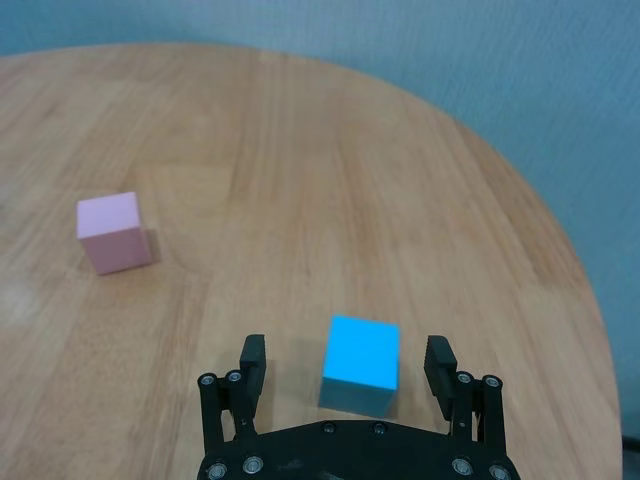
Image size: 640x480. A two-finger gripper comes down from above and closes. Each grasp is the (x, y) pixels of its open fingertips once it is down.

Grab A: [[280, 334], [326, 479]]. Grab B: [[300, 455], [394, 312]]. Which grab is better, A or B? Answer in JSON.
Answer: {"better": "B", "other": "slips"}

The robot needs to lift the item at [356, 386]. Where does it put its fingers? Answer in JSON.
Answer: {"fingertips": [[299, 364], [412, 385]]}

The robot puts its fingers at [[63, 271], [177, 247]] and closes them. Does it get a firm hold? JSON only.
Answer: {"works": true}

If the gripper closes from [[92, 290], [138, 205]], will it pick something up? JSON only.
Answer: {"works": true}

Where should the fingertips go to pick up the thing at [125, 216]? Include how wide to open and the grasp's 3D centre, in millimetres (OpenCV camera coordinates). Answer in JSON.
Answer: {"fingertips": [[70, 254], [167, 232]], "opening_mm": 53, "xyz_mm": [-115, 0, 227]}

